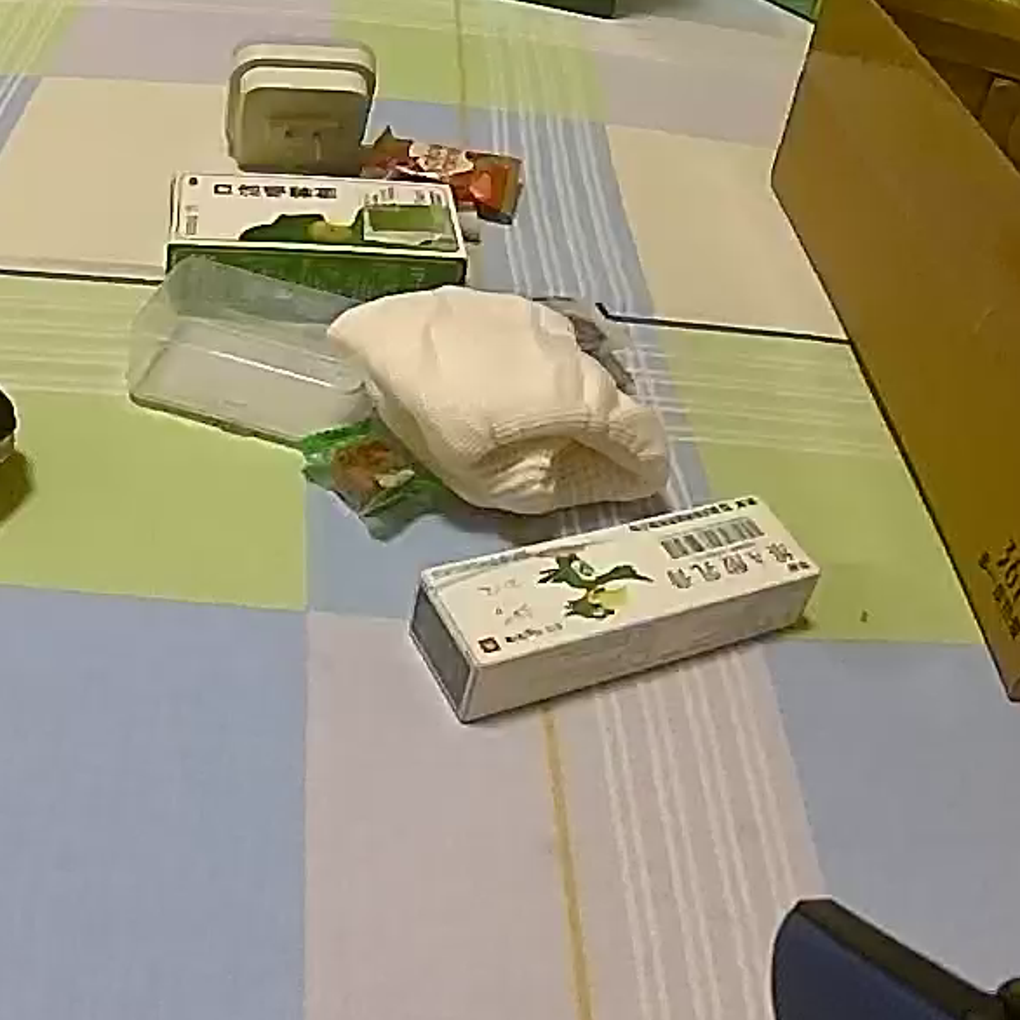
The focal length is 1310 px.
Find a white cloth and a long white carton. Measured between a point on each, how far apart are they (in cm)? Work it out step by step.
White cloth: at (505, 399), depth ≈ 40.0 cm
Long white carton: at (615, 604), depth ≈ 37.1 cm
Gap in the image plane ≈ 7.0 cm
Depth gap = 40.0 − 37.1 = 2.9 cm
Total distance = √(gap in the image plane² + depth gap²) = √(7.0² + 2.9²) = 7.6 cm
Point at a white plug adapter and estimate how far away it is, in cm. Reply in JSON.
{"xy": [305, 100], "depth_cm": 52.7}
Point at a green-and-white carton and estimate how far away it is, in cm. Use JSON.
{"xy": [319, 225], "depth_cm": 48.6}
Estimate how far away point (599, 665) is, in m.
0.376
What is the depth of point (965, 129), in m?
0.419
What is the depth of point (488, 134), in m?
0.612
